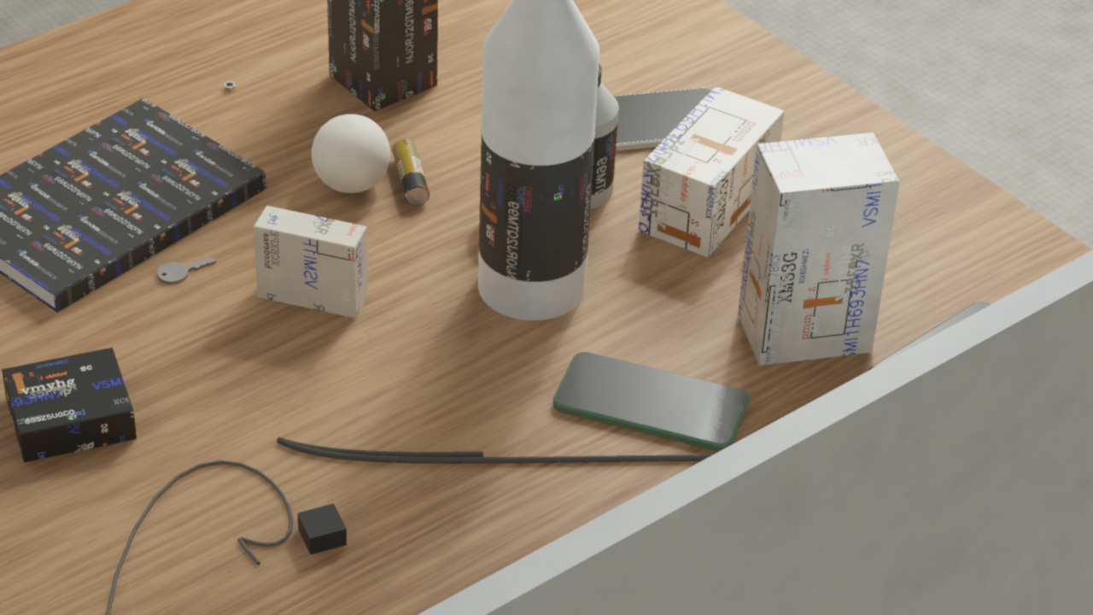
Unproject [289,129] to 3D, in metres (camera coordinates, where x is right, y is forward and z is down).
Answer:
(-0.227, 2.119, -0.157)

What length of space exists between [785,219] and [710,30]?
50.0 centimetres

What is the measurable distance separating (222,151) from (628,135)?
355 millimetres

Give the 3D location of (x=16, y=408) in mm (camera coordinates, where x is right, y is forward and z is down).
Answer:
(-394, 1785, 75)

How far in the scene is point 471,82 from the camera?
2185 millimetres

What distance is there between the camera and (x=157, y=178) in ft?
6.651

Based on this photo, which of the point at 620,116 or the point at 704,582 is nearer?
the point at 704,582

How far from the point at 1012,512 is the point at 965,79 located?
7.800 ft

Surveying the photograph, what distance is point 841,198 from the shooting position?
70.99 inches

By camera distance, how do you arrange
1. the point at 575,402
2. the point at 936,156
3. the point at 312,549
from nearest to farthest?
1. the point at 312,549
2. the point at 575,402
3. the point at 936,156

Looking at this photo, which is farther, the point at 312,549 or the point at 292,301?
the point at 292,301

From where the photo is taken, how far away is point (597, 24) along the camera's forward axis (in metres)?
2.266

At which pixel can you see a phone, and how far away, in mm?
[651,401], 1849 mm

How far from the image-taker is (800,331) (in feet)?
6.177

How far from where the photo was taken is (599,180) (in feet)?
6.658

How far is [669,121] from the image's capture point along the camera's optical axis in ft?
7.002

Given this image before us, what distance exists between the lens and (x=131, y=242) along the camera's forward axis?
1961 mm

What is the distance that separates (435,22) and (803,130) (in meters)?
0.341
